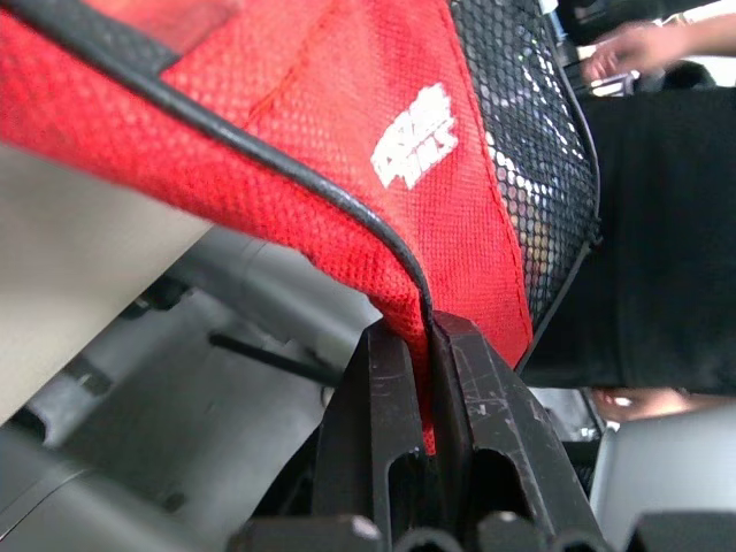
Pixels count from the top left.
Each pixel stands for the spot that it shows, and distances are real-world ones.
As the crow flies, point (268, 235) to point (274, 44) is three centimetres.
As the crow flies, point (346, 75) to point (473, 291) is nine centimetres.
As the crow flies, point (368, 332) to point (327, 422) is two centimetres.
By my estimate, point (368, 332) is eight centimetres from the camera.
Checking point (274, 44) against point (473, 291), the farther from the camera turns out to be point (473, 291).
The estimated depth of point (366, 373) from the camera is seven centimetres.
Relative to the camera, point (268, 235) sits at a depth of six centimetres.
